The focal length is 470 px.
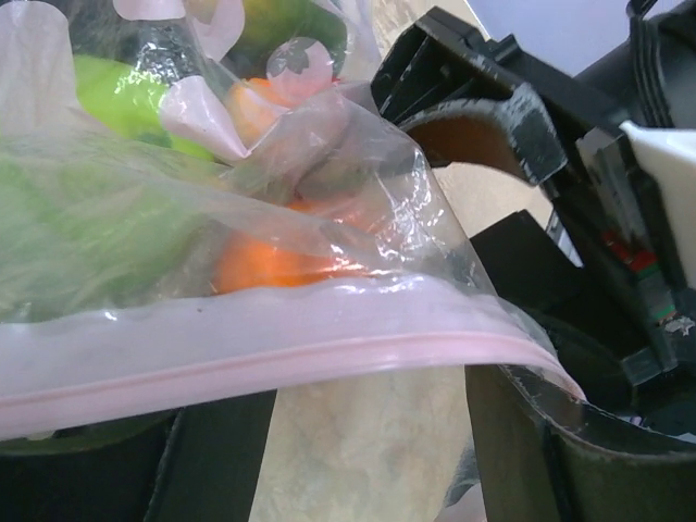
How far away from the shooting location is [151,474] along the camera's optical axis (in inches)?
2.90

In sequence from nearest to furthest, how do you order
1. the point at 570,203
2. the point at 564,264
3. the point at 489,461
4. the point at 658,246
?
the point at 489,461 < the point at 658,246 < the point at 570,203 < the point at 564,264

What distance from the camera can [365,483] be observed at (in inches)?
9.80

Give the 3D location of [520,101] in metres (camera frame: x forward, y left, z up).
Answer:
(0.101, -0.038, 0.035)

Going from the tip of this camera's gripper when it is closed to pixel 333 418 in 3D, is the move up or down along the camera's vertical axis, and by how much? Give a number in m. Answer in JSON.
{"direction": "down", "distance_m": 0.057}

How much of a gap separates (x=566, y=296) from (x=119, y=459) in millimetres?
164

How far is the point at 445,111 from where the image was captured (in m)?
0.13

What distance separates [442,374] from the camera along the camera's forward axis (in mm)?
299

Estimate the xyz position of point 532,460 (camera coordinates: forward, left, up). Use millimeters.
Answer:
(73, -30, -32)

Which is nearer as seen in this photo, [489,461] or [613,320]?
[489,461]

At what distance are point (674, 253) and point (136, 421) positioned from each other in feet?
0.45

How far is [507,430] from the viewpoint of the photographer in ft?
0.29

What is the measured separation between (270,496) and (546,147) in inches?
7.67

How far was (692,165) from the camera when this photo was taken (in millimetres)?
97

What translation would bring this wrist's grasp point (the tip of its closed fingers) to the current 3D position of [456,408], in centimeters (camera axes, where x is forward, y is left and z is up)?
(15.0, -6.3, -7.0)

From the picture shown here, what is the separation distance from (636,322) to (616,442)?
0.354ft

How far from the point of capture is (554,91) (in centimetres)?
13.4

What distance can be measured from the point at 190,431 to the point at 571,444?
0.06 m

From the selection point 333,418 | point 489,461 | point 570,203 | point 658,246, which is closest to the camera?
point 489,461

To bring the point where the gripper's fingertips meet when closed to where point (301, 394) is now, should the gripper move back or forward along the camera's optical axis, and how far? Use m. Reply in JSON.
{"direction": "forward", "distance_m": 0.092}

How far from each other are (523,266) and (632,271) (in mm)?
69

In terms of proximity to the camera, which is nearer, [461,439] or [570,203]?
[570,203]

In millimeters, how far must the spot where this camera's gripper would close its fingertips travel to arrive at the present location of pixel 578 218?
79

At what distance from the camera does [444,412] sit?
11.47 inches

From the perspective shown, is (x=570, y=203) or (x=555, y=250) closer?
(x=570, y=203)

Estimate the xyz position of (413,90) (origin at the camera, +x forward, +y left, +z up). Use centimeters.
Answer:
(16.7, -2.4, 6.1)

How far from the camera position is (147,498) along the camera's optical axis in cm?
7.2
